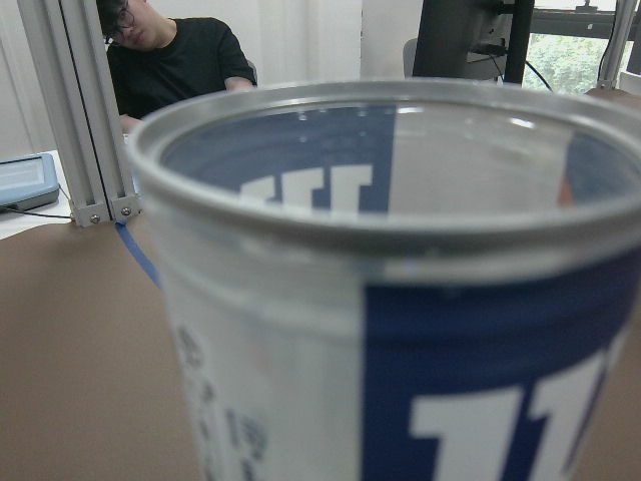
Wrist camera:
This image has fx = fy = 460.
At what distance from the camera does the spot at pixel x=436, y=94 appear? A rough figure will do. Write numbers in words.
Twenty-five centimetres.

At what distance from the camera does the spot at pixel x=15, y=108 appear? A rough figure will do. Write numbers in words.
Two hundred three centimetres.

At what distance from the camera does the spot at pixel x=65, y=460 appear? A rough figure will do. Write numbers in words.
Twenty-six centimetres.

